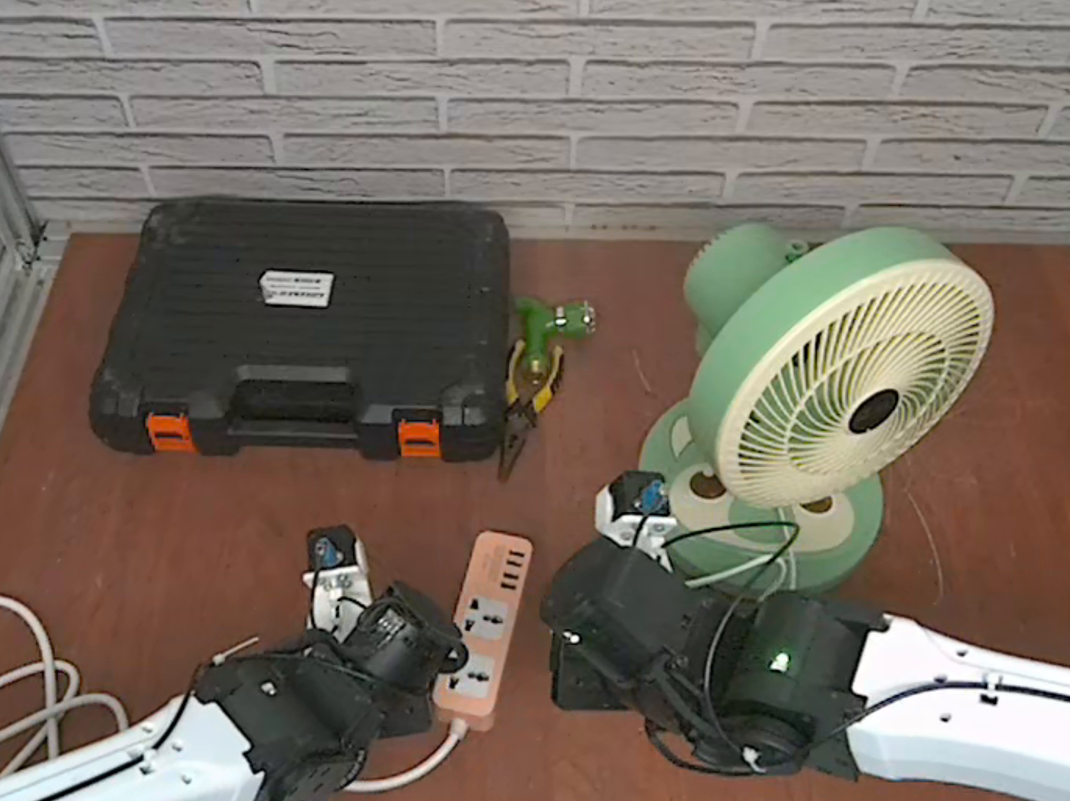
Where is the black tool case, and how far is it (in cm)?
(271, 327), 105.5 cm
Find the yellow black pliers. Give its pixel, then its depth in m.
(522, 409), 1.070 m
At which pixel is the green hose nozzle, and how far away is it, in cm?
(574, 322), 111.5 cm
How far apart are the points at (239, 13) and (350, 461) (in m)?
0.431
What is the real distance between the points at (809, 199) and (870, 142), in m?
0.086
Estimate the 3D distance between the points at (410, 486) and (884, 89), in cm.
61.1
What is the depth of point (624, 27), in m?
1.069
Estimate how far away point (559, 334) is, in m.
1.130
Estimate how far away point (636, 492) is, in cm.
71.3
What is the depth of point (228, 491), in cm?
102.6
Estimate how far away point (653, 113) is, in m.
1.152
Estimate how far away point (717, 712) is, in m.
0.559
